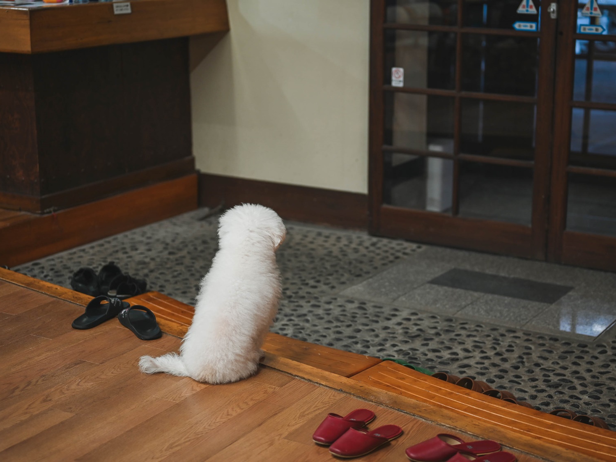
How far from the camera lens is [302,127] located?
16.5 feet

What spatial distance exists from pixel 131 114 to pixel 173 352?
2636 millimetres

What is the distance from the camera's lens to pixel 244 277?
2365 millimetres

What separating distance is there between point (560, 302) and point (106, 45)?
2.89 meters

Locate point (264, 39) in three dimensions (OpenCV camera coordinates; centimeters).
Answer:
(-27, -119, 503)

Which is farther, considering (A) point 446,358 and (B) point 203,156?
(B) point 203,156

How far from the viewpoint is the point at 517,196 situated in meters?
4.49

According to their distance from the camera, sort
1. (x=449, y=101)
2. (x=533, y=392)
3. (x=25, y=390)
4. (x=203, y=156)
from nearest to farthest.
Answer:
(x=25, y=390) < (x=533, y=392) < (x=449, y=101) < (x=203, y=156)

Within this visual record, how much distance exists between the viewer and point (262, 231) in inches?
94.6

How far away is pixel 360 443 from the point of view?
2045 mm

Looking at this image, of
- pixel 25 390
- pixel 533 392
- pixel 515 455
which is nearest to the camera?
pixel 515 455

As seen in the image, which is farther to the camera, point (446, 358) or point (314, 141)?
point (314, 141)

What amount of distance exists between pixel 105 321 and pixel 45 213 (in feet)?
5.67

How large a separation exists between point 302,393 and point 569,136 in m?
2.46

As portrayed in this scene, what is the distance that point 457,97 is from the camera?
442 cm

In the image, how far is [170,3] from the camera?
4793 millimetres

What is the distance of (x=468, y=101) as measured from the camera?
4.43m

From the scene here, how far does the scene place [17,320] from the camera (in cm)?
296

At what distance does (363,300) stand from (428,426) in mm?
1724

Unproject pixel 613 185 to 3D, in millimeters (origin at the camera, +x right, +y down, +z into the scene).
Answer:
(1638, -242, 4292)

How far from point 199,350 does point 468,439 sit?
32.1 inches

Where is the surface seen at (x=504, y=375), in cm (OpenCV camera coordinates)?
(76, 56, 312)

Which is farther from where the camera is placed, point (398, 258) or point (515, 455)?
point (398, 258)
